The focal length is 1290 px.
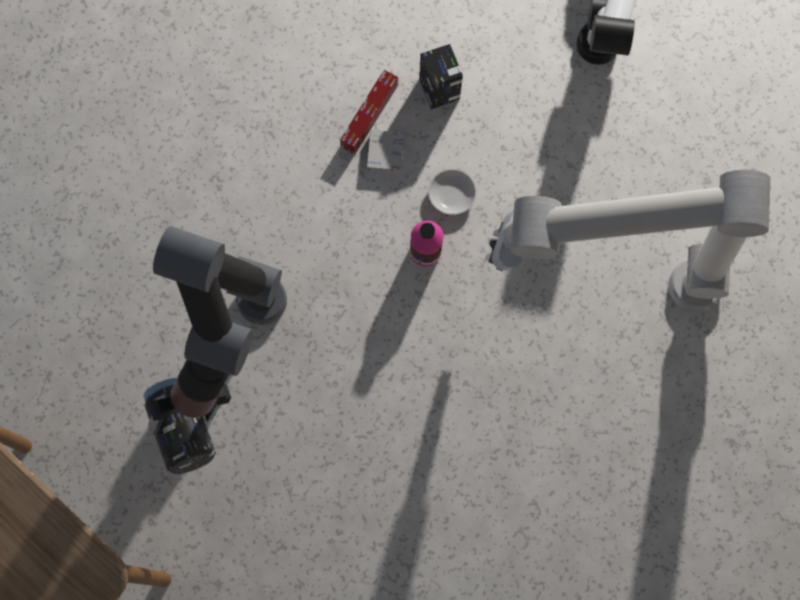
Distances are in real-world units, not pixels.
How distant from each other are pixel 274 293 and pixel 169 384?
0.33 metres

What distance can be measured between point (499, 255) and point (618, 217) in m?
0.26

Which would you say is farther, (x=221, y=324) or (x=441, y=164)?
(x=441, y=164)

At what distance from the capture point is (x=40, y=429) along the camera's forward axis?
252.8cm

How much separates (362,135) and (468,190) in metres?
0.24

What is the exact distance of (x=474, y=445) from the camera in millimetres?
2525

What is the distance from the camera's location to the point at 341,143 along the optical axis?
264.2 cm

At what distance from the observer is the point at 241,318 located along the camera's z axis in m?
2.58

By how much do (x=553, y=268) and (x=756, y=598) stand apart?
747mm

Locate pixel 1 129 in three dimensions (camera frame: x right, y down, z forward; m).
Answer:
(-0.825, -0.353, 2.674)

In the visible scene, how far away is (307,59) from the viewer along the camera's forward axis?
2715 mm

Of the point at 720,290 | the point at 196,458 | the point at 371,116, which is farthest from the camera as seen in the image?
the point at 371,116

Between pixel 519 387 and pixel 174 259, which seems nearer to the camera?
pixel 174 259

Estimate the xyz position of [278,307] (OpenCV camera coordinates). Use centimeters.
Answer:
(-24.0, 1.5, 255.2)

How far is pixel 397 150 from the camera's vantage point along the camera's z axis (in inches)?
103.94

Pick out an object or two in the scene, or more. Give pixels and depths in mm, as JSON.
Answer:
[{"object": "bowl", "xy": [452, 191], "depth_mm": 2644}, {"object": "jar", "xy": [180, 434], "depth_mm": 2168}]

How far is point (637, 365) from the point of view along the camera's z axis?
2564mm

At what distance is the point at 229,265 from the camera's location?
2046mm
